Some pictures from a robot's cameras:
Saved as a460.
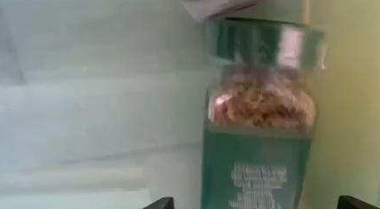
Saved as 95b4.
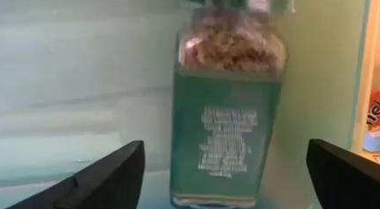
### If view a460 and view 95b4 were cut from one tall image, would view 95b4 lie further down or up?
down

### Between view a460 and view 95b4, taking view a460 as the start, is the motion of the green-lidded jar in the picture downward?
no

